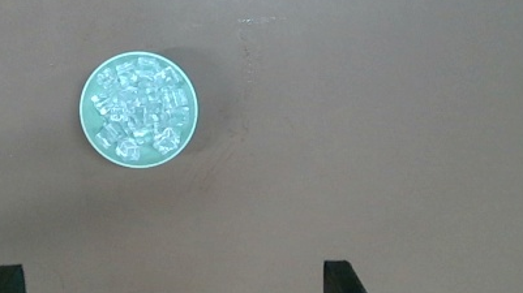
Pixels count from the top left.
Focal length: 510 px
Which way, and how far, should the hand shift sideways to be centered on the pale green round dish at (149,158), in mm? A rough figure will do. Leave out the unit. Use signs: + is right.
-55
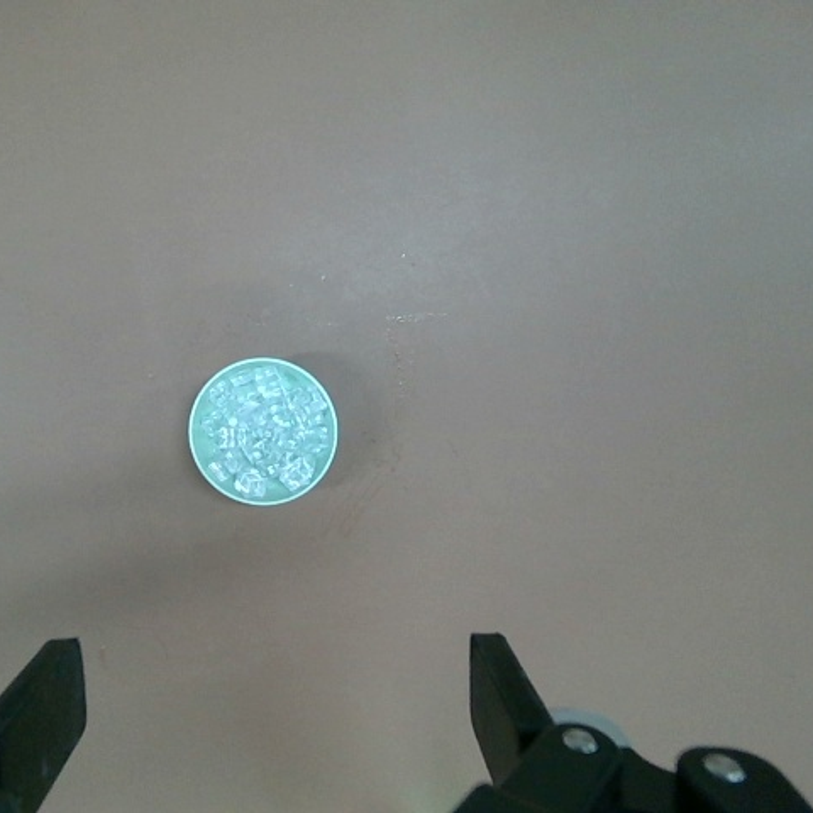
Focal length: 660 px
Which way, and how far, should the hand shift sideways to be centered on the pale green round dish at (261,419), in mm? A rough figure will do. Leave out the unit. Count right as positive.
-39
